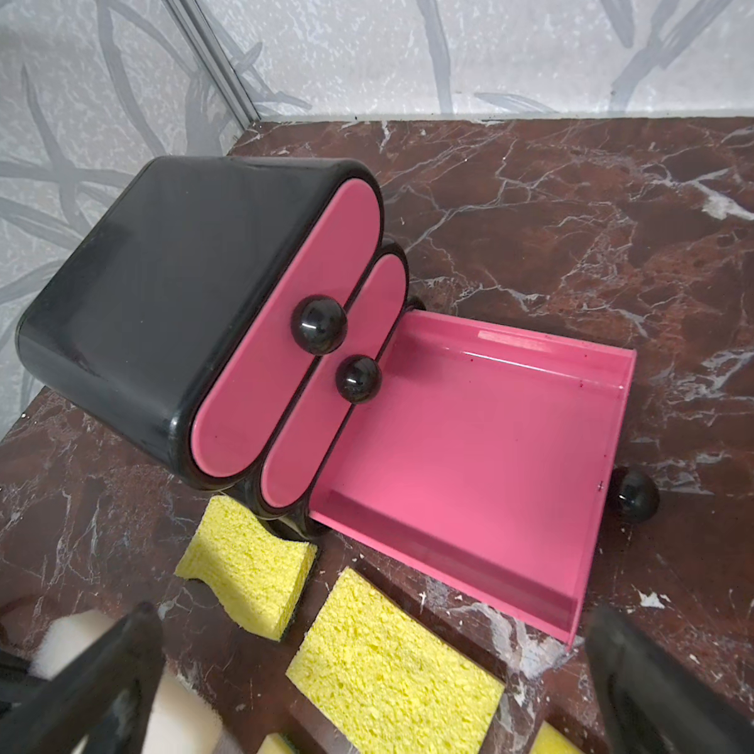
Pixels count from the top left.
> how much to move the arm left or right and up or down so it lines up with the yellow sponge @ column 398, row 689
Use m. Round it. Answer in JSON. Count right and up as positive.
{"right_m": 0.02, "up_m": -0.19}
> Please estimate how far the yellow sponge @ column 398, row 689 lies ahead of the gripper tips along its pointing axis. Use m. Round it. Answer in JSON.
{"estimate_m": 0.09}
